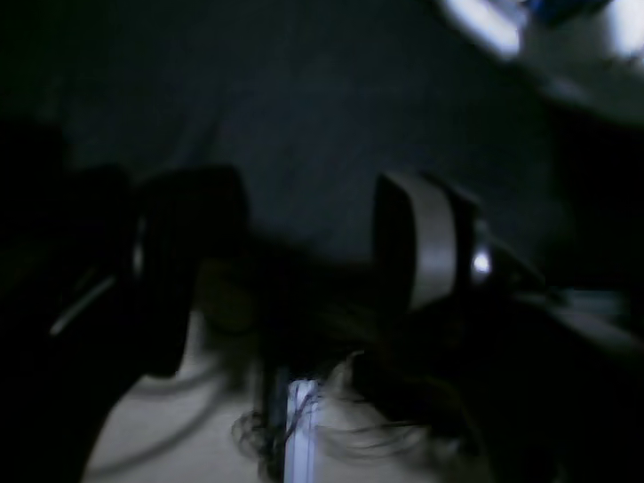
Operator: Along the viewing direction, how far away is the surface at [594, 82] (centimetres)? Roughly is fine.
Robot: 26
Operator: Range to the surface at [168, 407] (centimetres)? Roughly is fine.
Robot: 21
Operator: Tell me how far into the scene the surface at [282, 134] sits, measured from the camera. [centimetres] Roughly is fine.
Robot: 23
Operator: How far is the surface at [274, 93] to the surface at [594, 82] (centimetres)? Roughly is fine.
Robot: 17
